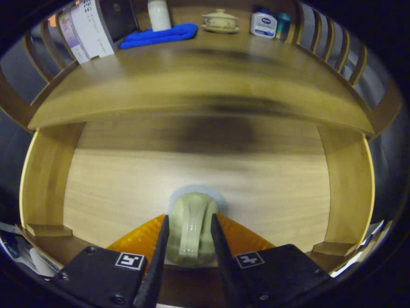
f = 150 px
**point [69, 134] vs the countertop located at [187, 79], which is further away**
point [69, 134]

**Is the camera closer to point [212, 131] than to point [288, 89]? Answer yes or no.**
no

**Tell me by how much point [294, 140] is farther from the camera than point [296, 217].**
~56 millimetres

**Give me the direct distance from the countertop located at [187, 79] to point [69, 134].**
~251 millimetres

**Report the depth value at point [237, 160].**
~209 millimetres

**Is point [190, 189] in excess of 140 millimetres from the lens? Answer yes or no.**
yes

